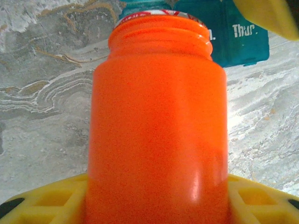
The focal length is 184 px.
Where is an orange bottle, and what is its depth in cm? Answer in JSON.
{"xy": [159, 121], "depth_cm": 5.5}
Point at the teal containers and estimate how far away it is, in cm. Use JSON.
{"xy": [238, 33], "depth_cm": 10.5}
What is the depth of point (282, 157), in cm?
14.9
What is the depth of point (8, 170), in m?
0.109
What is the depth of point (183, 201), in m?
0.054
